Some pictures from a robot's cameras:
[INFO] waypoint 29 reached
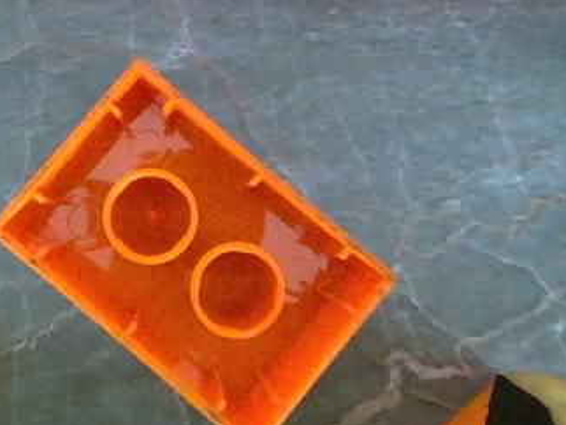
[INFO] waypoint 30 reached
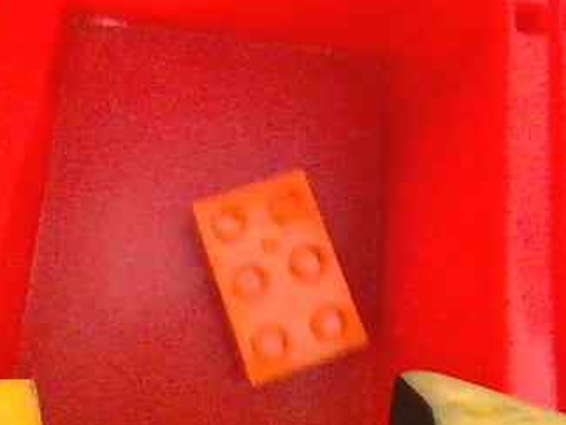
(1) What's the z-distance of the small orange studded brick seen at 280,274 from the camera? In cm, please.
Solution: 17.9
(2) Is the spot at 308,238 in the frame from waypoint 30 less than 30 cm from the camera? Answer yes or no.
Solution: Yes
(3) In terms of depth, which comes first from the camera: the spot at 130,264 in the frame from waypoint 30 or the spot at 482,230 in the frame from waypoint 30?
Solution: spot at 482,230 in the frame from waypoint 30
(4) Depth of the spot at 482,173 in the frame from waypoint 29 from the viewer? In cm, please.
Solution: 12.6
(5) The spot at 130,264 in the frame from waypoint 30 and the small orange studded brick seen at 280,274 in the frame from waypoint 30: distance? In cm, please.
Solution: 4.4
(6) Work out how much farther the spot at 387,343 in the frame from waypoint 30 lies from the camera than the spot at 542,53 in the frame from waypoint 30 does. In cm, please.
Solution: 5.1
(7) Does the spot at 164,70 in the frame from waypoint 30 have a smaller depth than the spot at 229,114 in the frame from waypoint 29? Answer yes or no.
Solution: No
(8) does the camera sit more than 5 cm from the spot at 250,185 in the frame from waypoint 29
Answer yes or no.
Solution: Yes
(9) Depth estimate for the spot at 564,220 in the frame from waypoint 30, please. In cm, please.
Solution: 13.3
